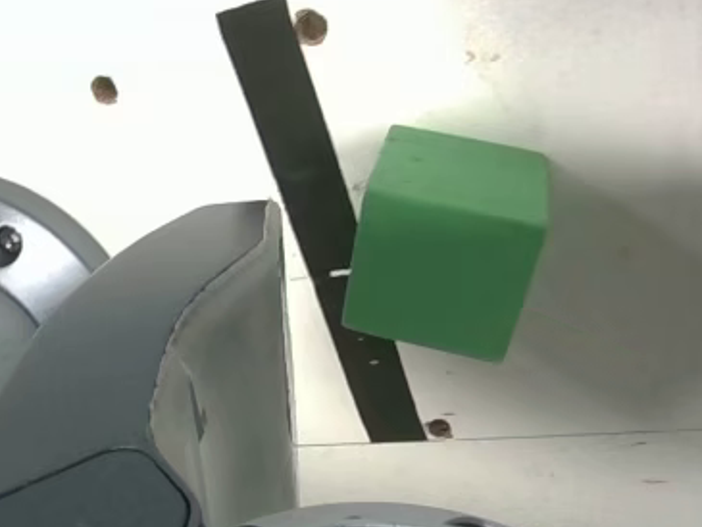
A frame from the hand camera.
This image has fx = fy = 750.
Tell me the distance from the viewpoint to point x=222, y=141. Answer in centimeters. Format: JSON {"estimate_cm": 21.1}
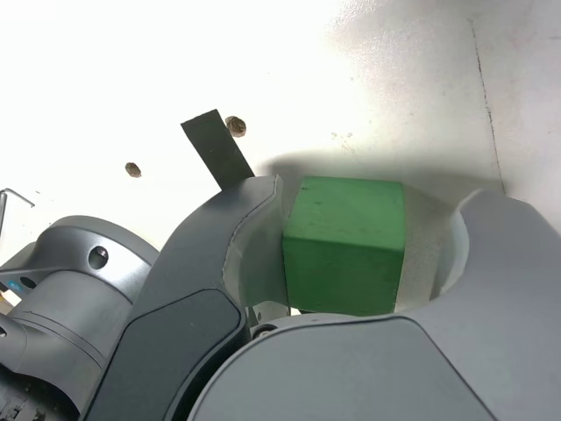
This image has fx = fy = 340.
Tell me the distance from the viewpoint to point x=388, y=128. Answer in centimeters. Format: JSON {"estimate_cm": 12.4}
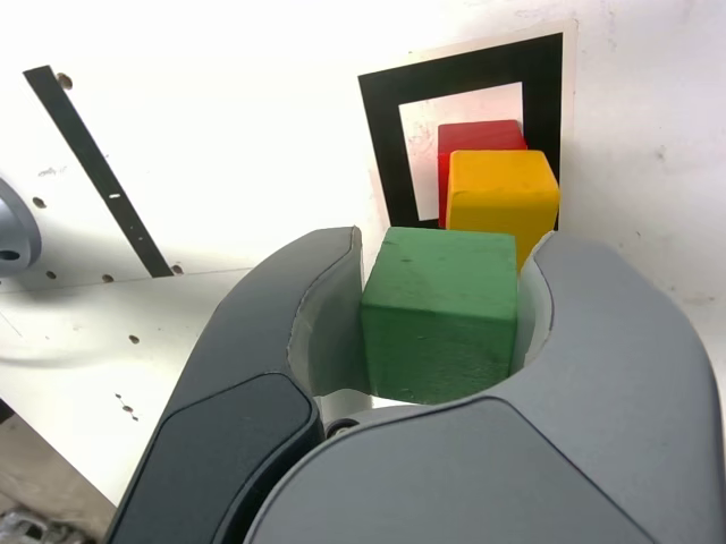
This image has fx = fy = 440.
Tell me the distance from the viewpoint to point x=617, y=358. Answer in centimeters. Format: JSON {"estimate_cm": 6.6}
